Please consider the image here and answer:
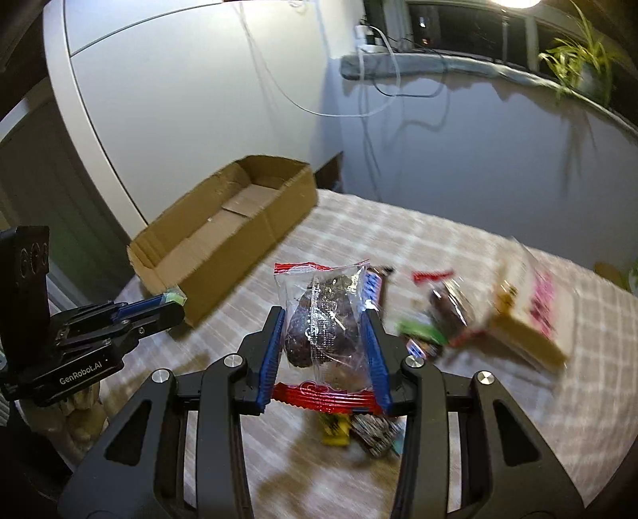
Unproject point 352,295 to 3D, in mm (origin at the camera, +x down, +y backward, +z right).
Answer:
(20, -112, 15)

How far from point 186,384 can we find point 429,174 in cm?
74.1

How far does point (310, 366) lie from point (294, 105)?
0.60m

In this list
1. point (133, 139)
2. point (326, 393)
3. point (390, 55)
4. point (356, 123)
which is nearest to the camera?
point (326, 393)

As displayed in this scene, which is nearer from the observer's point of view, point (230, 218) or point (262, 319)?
point (262, 319)

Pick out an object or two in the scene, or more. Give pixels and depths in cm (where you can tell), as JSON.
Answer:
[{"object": "wrapped sponge cake", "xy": [530, 311]}, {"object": "box", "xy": [223, 236]}, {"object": "dark brown cake", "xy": [323, 323], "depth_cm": 10.2}]

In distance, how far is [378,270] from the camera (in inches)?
9.08

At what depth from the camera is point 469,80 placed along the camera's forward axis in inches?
15.50

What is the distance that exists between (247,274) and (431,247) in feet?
0.72

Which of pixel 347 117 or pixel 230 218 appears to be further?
pixel 347 117

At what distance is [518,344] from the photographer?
13.9 centimetres

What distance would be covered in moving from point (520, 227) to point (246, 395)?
2.587 ft

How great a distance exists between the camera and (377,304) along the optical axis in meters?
0.21

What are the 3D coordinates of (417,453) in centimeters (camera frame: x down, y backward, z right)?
(4.7, -4.0, 2.3)

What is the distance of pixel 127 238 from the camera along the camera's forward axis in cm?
31.3

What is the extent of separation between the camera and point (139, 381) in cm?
19.8

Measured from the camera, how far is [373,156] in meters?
0.72

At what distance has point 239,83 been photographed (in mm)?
388
